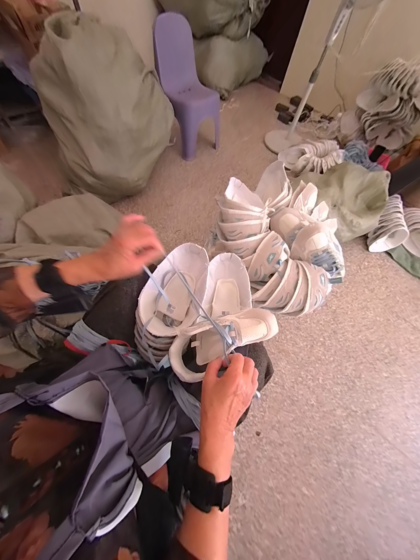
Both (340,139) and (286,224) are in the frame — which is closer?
(286,224)

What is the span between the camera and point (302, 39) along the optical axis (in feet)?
5.203

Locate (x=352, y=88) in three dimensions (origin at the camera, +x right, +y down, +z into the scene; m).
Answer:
(1.182, -1.595, 1.595)

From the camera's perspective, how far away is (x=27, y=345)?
476 millimetres

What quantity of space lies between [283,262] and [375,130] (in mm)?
1781

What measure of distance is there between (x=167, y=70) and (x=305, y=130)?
1187 millimetres

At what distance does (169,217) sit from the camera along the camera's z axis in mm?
1148

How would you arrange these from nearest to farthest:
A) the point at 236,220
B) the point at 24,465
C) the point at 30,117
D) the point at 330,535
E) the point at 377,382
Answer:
the point at 24,465
the point at 236,220
the point at 330,535
the point at 377,382
the point at 30,117

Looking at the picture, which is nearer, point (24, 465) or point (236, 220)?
point (24, 465)

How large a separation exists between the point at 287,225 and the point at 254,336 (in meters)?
0.382

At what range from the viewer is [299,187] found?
603 mm

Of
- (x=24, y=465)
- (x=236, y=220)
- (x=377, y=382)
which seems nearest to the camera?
(x=24, y=465)

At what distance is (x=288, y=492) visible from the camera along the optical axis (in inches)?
25.81

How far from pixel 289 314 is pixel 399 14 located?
2165 mm

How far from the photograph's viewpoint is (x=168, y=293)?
1.584ft

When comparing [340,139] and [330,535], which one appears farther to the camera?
[340,139]

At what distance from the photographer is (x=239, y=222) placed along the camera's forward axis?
54.5 cm

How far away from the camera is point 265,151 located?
1415 mm

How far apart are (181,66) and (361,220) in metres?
1.240

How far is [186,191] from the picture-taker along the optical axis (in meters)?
1.227

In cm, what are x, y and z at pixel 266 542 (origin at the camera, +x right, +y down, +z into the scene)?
(18.5, 85.8, 59.7)

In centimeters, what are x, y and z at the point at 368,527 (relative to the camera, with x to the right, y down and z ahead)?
(54.8, 86.0, 64.0)

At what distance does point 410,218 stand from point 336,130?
39.77 inches
